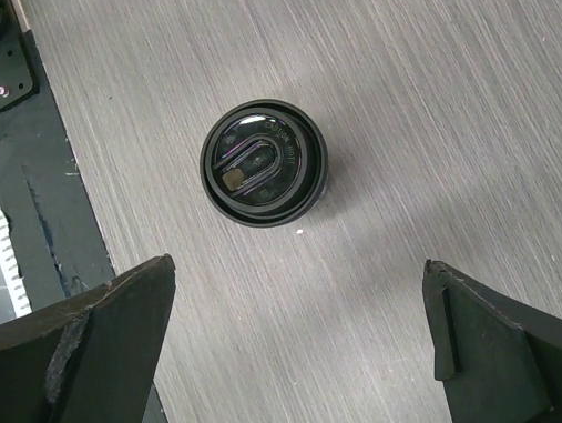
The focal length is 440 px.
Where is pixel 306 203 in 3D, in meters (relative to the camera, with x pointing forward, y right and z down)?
(0.290, 0.017, -0.005)

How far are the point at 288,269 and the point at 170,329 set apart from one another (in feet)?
0.432

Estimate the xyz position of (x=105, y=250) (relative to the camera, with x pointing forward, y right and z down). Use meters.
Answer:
(0.443, -0.175, 0.039)

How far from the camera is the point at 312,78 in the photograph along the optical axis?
39.1cm

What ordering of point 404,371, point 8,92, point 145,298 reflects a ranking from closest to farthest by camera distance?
1. point 145,298
2. point 404,371
3. point 8,92

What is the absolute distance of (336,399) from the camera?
371mm

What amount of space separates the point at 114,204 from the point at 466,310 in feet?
1.308

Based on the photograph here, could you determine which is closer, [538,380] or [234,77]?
[538,380]

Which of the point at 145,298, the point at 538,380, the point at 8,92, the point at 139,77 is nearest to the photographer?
the point at 538,380

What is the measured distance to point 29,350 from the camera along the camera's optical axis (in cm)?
7.5

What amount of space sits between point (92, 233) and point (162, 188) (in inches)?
3.56

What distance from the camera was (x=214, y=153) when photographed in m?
0.294

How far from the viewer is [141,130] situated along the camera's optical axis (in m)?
0.437

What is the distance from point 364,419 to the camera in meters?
0.363

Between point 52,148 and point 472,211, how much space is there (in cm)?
41.8

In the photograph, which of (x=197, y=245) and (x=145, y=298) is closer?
(x=145, y=298)

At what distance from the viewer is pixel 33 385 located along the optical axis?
0.075 m

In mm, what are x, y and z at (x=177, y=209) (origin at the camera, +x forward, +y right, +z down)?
(422, -98, -2)

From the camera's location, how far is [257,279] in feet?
1.299

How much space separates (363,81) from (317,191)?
0.141m

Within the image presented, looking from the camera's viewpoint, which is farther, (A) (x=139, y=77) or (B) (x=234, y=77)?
(A) (x=139, y=77)

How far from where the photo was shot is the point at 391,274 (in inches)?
14.28

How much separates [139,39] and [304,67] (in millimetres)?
176
